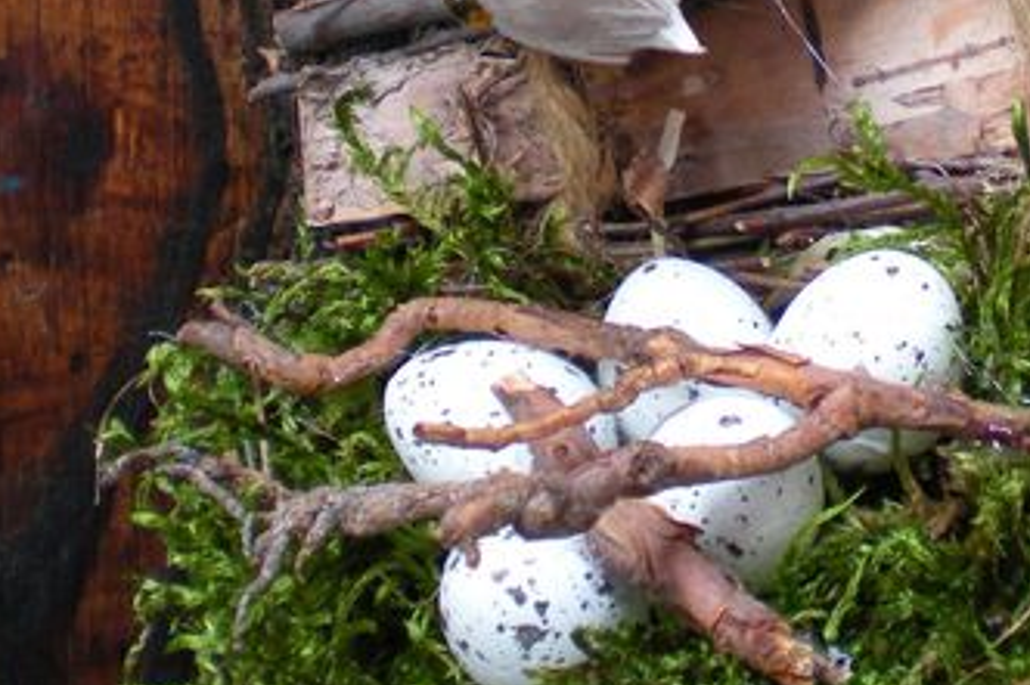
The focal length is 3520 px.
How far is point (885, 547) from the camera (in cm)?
47.2
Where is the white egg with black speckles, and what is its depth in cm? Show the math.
Pixel: (476, 404)
Edge pixels: (386, 423), (594, 382)
Size in pixels = √((594 - 386)² + (423 - 382)²) = 212 px
Real size ≈ 3.0 cm
Distance from the camera = focal length · real size / size in pixels = 3520 · 3.0 / 212 = 49.8 cm
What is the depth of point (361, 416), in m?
0.52
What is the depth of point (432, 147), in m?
0.55
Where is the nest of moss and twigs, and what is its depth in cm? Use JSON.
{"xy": [901, 571], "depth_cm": 47.3}
